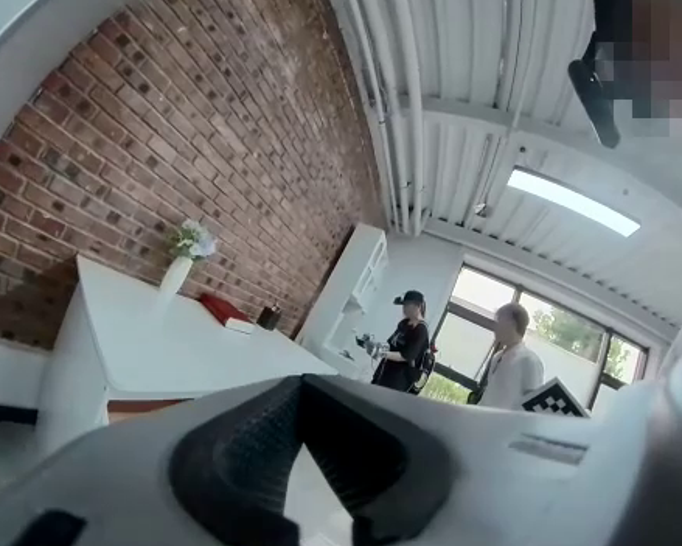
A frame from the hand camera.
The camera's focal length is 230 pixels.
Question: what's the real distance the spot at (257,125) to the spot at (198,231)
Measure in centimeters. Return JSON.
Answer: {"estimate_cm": 59.6}

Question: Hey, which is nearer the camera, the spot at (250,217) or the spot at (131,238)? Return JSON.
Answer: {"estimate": "spot at (131,238)"}

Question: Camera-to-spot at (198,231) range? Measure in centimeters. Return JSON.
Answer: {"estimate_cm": 77.3}

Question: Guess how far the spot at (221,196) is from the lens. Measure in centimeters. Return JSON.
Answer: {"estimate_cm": 94.1}

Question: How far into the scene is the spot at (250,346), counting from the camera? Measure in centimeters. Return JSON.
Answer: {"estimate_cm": 89.6}

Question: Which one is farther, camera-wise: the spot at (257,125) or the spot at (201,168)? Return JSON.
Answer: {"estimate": "spot at (257,125)"}

